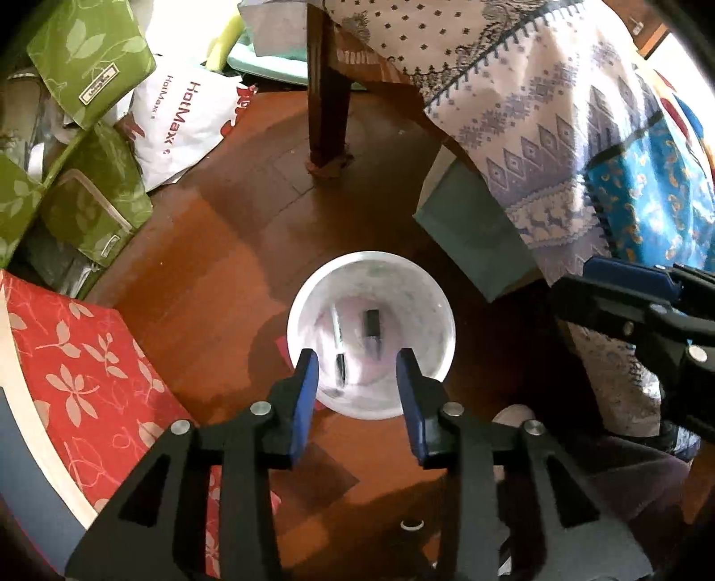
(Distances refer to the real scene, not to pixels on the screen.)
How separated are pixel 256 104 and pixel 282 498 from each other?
92.0 centimetres

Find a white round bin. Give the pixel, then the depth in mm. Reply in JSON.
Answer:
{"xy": [371, 268], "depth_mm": 329}

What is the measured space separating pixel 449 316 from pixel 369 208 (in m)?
0.32

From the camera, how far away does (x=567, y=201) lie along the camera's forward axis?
15.1 centimetres

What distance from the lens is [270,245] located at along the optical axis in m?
0.50

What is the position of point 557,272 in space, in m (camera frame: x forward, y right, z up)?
(0.197, 0.177, 0.014)

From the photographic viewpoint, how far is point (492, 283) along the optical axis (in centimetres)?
47.9

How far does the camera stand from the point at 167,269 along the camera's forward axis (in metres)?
0.46

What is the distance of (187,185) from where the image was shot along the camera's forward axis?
50.6 centimetres

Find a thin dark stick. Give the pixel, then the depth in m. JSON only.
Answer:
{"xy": [341, 369], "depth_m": 0.434}

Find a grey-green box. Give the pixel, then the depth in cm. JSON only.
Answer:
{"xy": [469, 228], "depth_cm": 44.7}

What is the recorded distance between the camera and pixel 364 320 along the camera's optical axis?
1.481 ft

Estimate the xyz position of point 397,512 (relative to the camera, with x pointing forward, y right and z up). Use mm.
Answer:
(404, 77, -444)

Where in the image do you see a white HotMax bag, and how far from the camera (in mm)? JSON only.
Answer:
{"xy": [183, 121], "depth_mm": 414}

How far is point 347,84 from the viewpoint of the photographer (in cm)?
33.9

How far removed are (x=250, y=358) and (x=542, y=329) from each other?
610 mm

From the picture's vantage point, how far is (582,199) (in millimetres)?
144

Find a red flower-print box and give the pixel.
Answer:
(81,376)

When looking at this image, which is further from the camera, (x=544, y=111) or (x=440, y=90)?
(x=440, y=90)

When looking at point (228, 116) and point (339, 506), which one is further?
point (228, 116)

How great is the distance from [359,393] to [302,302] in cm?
18.9

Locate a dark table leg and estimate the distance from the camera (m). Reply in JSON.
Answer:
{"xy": [329, 90], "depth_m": 0.336}

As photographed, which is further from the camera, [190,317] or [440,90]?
[190,317]
